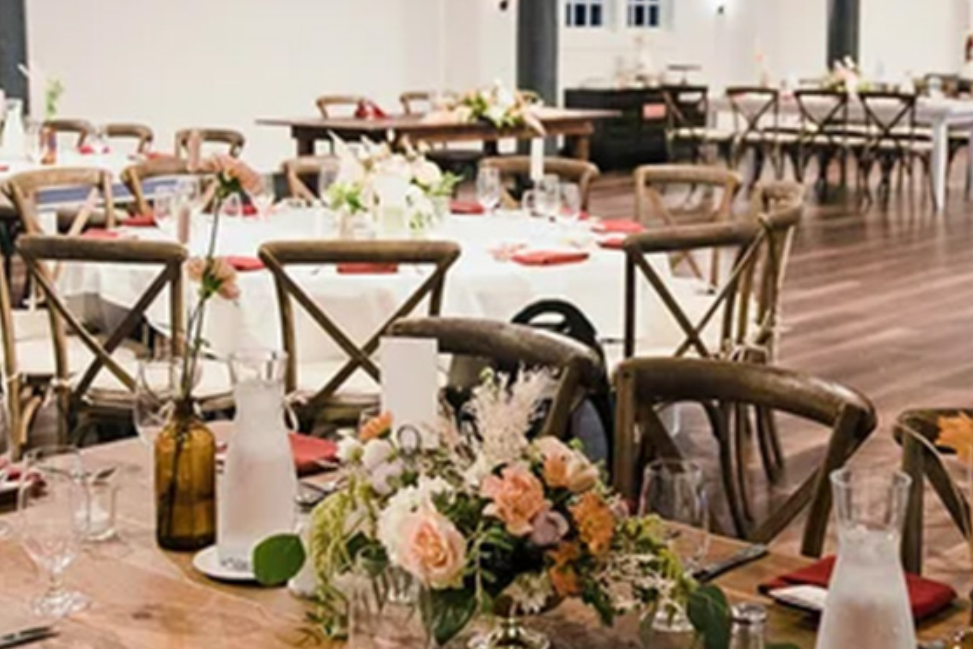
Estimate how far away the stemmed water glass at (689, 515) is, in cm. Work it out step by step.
Endpoints: (673, 459), (673, 633)
Physical size ≈ 23.0 cm
Apparent size = 633 - 459 = 174 px
Focal length ≈ 1770 px
Distance from the camera = focal length · physical size / apparent size = 1770 · 23.0 / 174 = 234.0 cm
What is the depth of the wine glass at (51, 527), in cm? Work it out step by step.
Endpoints: (51, 457), (51, 620)
Physical size ≈ 20.2 cm
Apparent size = 620 - 457 = 163 px
Distance from the camera = focal length · physical size / apparent size = 1770 · 20.2 / 163 = 219.3 cm
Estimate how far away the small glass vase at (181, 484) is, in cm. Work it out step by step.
Endpoints: (185, 397), (185, 552)
Physical size ≈ 21.4 cm
Apparent size = 552 - 397 = 155 px
Distance from the camera = focal length · physical size / apparent size = 1770 · 21.4 / 155 = 244.4 cm
